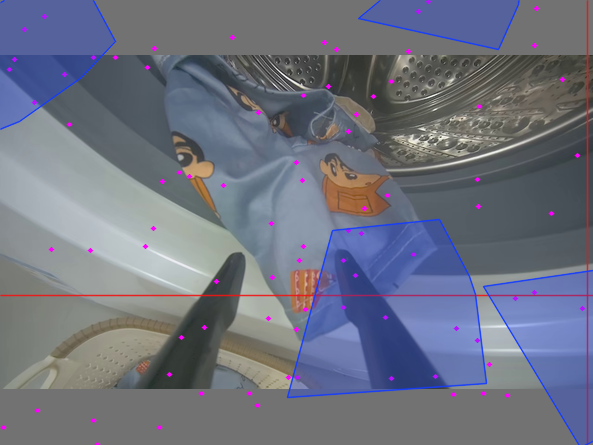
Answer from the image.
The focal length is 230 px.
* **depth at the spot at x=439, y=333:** 0.140 m
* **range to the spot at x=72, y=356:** 0.198 m
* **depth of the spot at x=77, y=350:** 0.198 m
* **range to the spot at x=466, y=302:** 0.120 m
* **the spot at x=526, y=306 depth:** 0.111 m
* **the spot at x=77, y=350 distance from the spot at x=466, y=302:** 0.310 m
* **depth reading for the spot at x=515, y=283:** 0.103 m
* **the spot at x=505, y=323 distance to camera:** 0.123 m
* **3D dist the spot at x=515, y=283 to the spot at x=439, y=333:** 0.057 m
